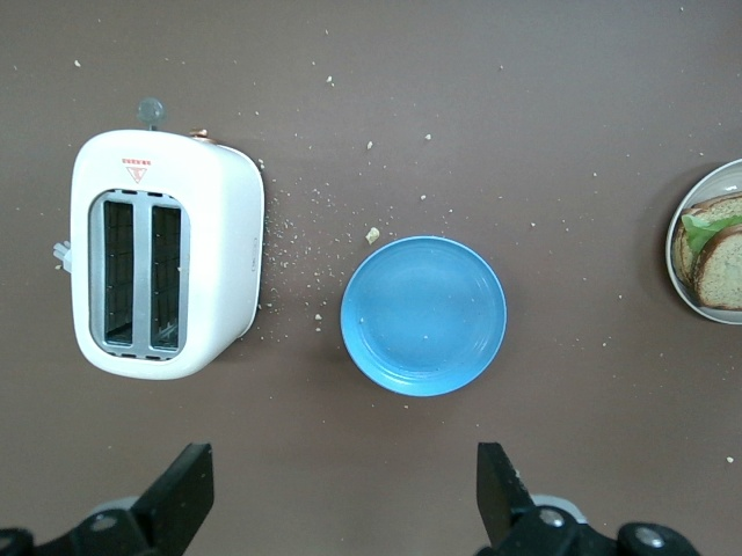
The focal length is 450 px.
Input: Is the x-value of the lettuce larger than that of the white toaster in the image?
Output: Yes.
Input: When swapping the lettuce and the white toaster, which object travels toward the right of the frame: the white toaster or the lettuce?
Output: The white toaster.
